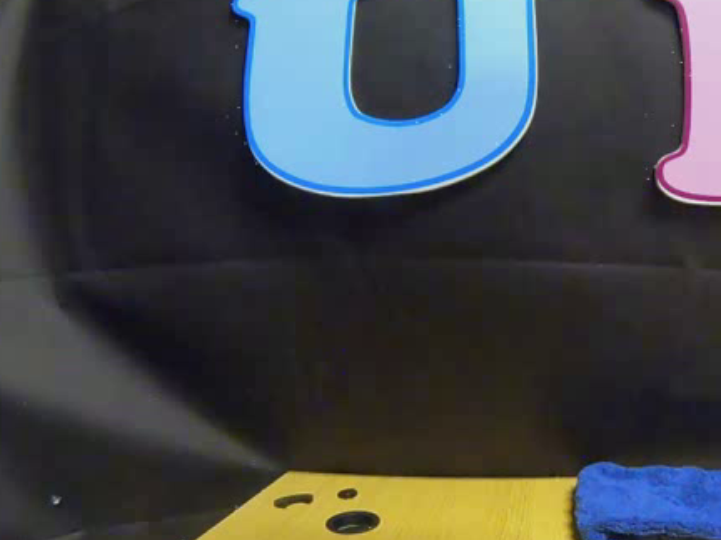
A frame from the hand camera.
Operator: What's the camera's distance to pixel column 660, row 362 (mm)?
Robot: Estimated at 408 mm.
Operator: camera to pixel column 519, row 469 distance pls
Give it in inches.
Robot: Somewhere near 18.4 in.
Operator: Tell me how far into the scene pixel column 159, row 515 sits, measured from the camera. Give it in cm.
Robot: 51.7 cm from the camera.
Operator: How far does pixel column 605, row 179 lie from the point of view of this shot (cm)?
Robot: 41.1 cm or so.
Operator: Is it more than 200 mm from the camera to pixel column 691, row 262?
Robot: Yes.
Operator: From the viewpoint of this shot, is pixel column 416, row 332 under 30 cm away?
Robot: No.
